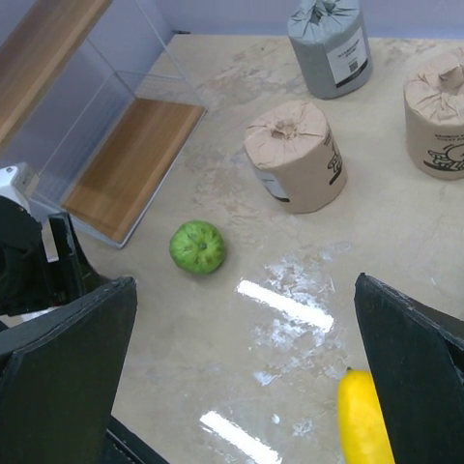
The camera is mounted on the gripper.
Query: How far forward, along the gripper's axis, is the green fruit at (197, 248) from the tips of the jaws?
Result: 22.6 centimeters
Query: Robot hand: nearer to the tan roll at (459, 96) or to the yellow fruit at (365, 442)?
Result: the yellow fruit
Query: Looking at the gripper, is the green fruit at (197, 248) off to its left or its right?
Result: left
